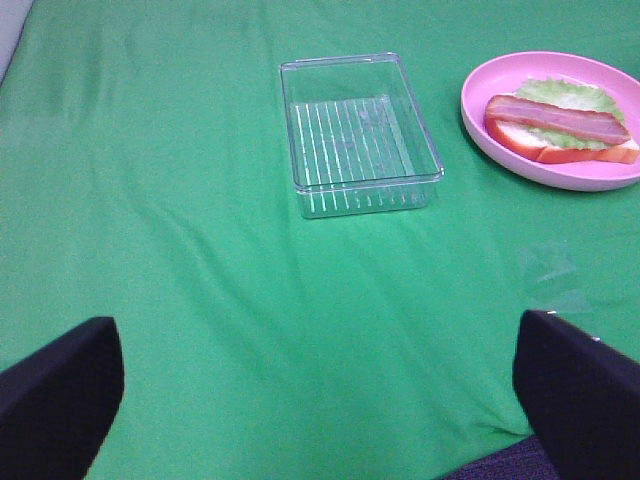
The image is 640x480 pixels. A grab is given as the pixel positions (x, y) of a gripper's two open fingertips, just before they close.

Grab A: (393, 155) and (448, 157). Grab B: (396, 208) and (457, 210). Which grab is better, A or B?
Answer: A

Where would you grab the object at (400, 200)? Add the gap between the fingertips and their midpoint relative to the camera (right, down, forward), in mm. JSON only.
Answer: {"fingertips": [[392, 131], [430, 130]], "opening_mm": 40, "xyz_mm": [96, -90, 510]}

